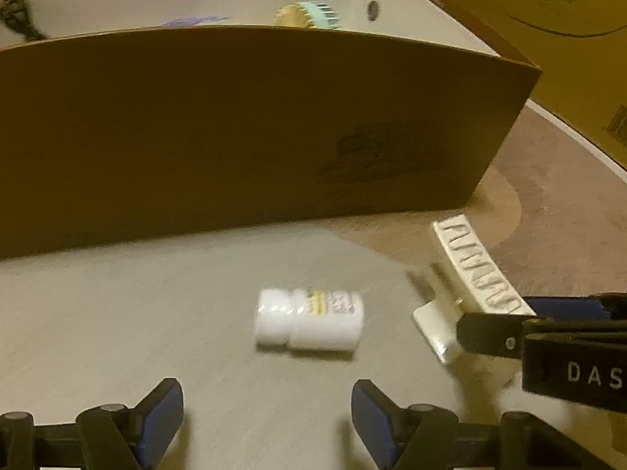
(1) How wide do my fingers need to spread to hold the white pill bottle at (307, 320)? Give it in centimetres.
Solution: 2.7 cm
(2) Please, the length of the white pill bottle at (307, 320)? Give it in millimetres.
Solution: 47 mm
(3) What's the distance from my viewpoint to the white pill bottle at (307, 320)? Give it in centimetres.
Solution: 19.2 cm
